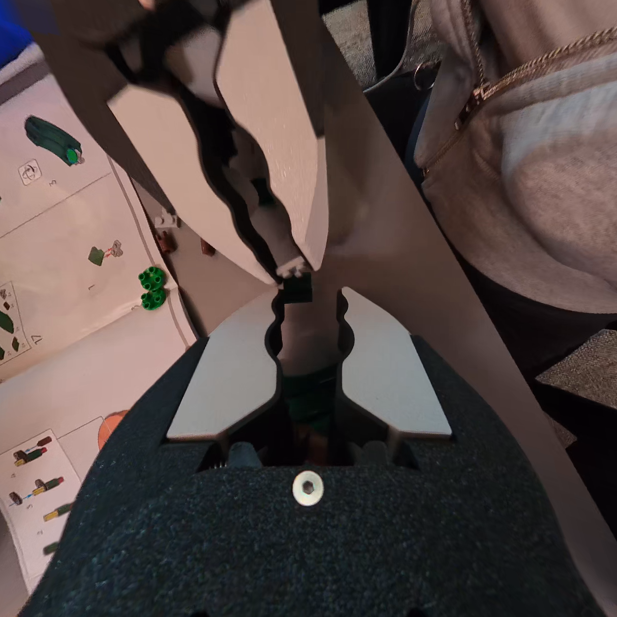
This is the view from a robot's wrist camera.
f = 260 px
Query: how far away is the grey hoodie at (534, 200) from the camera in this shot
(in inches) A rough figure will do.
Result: 5 inches
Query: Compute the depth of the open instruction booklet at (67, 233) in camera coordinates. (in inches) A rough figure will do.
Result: 7 inches
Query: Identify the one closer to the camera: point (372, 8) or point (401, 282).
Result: Point (401, 282)
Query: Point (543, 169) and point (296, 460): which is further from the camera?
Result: Point (296, 460)
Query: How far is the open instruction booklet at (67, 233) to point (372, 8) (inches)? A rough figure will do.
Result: 16 inches
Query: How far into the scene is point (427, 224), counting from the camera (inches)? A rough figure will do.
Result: 6 inches
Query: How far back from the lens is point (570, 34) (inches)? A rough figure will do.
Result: 4 inches
